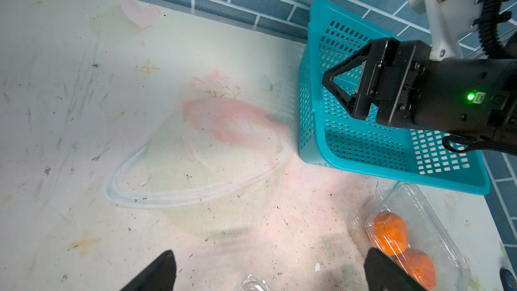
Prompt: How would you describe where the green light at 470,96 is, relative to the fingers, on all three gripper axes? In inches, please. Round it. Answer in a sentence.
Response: To land the fingertips on the green light at 470,96, translate the gripper 5 inches to the right, 2 inches up and 3 inches forward.

